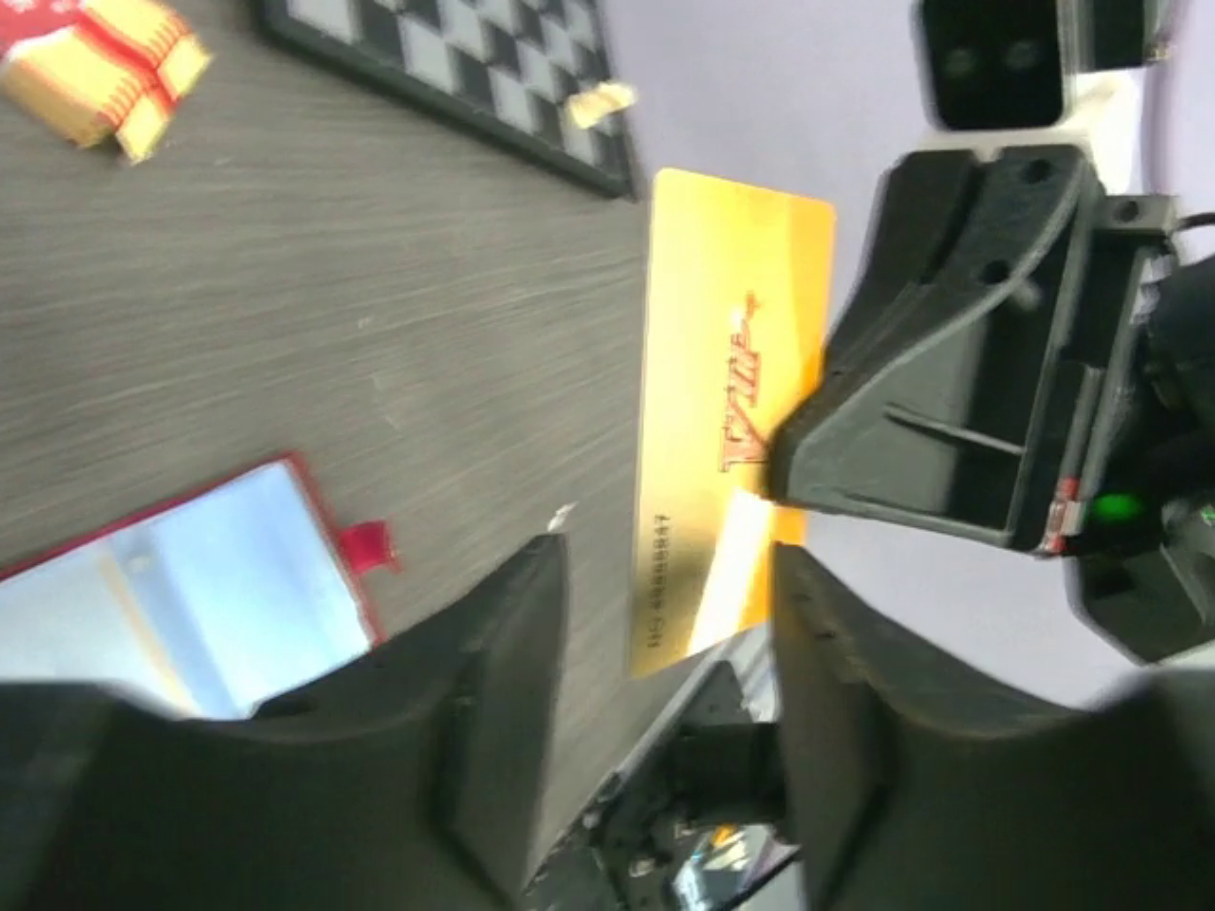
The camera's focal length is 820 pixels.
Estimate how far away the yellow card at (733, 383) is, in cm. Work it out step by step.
Real size ≈ 8.6 cm
Endpoints: (719, 641), (744, 184)
Size in pixels = √((744 − 719)² + (641 − 184)²) = 458 px
Distance = focal length × real size / size in pixels = 820 × 8.6 / 458 = 15.4 cm
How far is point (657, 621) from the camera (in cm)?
14.8
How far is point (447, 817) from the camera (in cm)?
7.5
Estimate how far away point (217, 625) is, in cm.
30.3
